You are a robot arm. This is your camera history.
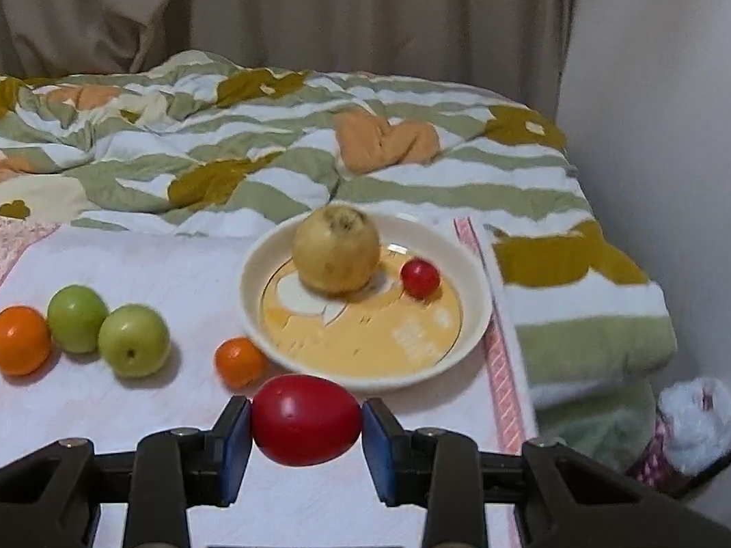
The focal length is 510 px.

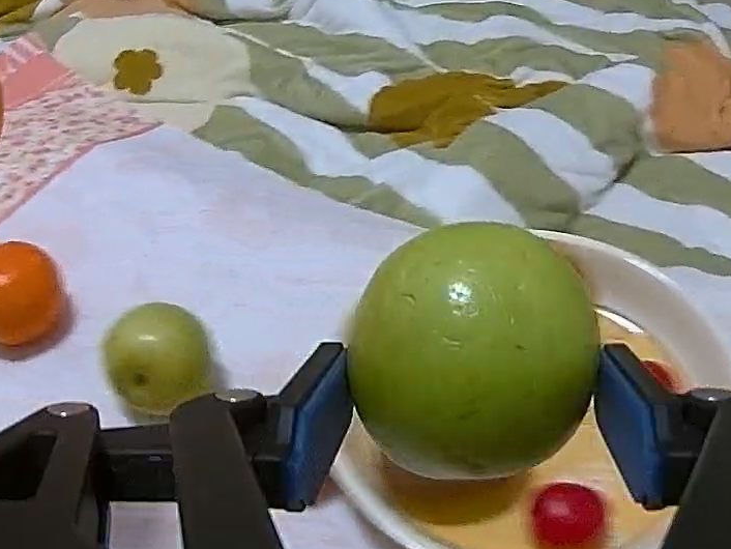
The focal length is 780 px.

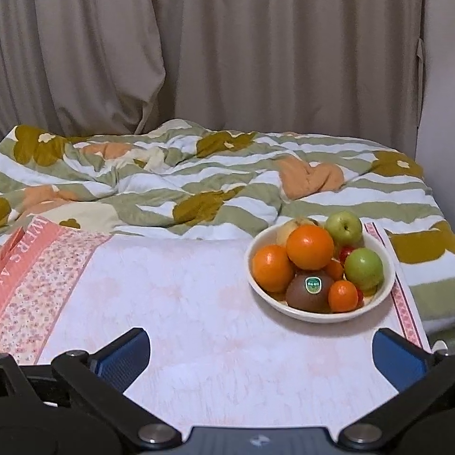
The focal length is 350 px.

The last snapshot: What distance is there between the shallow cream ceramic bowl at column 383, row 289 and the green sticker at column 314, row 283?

9.6 cm

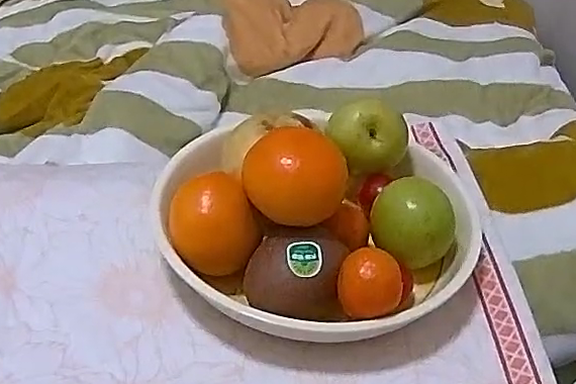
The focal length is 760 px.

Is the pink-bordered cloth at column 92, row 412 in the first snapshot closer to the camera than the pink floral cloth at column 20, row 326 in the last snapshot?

yep

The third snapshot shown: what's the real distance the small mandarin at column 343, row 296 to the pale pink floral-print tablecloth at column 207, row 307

17.1 cm

